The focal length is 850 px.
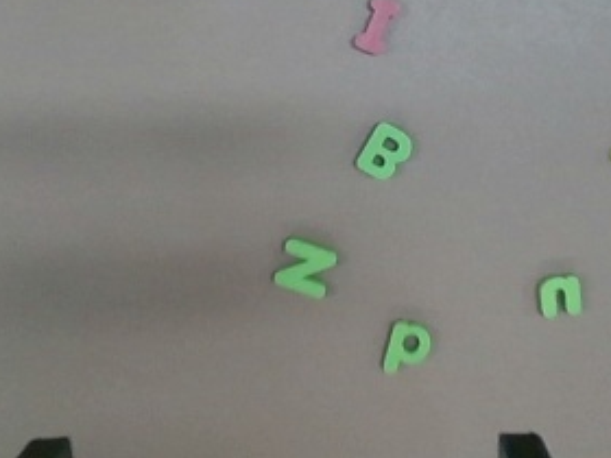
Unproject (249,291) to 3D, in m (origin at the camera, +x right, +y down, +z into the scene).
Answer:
(-0.033, 0.036, 0.516)

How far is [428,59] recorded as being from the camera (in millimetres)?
480

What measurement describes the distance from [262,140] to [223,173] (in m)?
0.03

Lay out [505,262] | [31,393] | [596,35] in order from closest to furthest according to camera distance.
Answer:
[596,35]
[505,262]
[31,393]

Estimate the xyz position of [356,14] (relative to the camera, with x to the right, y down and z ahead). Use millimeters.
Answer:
(29, -124, 476)

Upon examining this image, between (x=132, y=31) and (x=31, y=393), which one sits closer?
(x=132, y=31)

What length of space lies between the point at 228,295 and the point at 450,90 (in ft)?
0.59

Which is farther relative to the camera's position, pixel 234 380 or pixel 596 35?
pixel 234 380

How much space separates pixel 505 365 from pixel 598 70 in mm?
186

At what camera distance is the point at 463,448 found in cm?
53.3

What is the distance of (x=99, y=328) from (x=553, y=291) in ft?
0.90

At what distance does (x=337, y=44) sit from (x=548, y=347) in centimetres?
22.3

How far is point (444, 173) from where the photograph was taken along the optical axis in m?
0.49

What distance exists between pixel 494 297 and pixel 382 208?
0.285 feet

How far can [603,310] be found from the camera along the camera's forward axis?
0.51m

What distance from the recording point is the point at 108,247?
1.685 feet

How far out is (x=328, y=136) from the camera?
49.2cm

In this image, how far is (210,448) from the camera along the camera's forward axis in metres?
0.54

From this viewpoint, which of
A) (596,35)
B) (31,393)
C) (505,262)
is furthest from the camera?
(31,393)

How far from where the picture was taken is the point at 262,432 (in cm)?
53.6

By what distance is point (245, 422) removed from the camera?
53.5 centimetres

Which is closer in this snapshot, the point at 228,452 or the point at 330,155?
the point at 330,155

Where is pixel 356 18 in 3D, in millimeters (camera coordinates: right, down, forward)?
(30, -121, 477)
